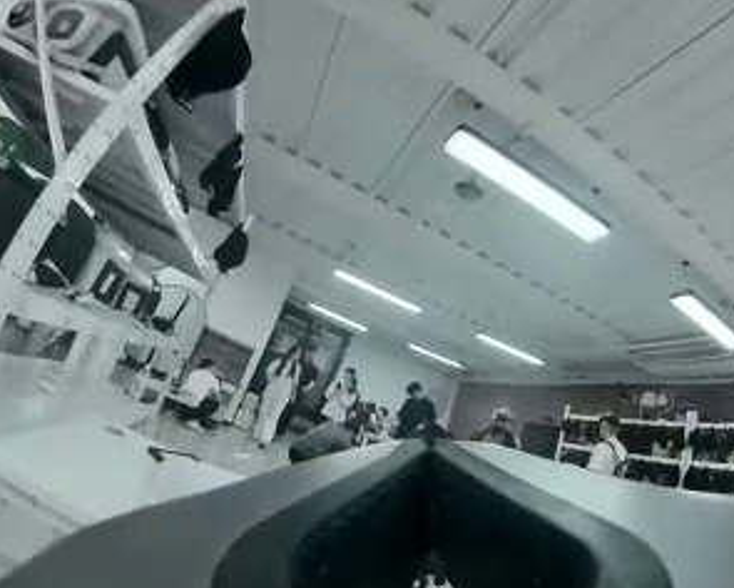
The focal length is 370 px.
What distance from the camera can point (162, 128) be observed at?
1.125 meters

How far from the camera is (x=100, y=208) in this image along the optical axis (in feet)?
5.279

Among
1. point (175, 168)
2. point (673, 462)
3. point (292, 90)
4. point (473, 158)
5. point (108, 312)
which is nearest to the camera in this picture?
point (108, 312)

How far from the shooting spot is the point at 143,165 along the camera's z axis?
85.8 cm

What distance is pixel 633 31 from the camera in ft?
3.982

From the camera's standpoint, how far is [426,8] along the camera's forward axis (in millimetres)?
1604

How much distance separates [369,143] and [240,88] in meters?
1.845

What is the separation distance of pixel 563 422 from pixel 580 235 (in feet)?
11.782

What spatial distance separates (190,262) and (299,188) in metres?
2.312

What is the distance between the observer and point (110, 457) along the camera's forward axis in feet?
2.603

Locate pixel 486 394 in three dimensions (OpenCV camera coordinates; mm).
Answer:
(1851, 1626, 5674)

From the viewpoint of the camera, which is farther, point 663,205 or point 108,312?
point 663,205

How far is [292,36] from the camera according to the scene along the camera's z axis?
2098 mm

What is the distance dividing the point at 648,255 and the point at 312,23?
3106 mm

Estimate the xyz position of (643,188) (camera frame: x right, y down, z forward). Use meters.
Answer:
(1.761, -0.668, 1.954)

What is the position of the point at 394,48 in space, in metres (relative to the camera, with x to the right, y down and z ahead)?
(0.123, -1.425, 1.924)

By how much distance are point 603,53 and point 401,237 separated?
2.590 m

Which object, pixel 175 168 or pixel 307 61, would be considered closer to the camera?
pixel 175 168

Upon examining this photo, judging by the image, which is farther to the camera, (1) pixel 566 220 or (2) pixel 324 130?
(2) pixel 324 130

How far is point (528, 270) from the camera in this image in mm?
3704

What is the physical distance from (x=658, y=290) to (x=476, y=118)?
2573 mm

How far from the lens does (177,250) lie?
172.5cm

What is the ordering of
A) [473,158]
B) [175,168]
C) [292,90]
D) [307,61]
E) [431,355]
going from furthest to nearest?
[431,355] → [292,90] → [307,61] → [473,158] → [175,168]
